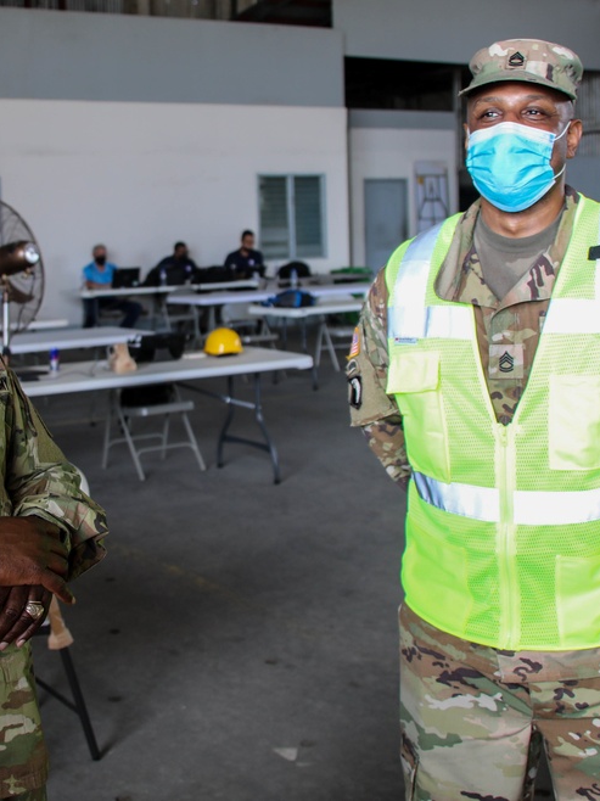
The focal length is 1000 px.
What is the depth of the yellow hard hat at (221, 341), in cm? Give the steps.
Endpoints: (203, 345), (242, 345)
Actual size ≈ 24.0 cm
Size in pixels = 242 - 203 = 39 px
Depth = focal length · actual size / size in pixels = 1000 · 24.0 / 39 = 615.4 cm
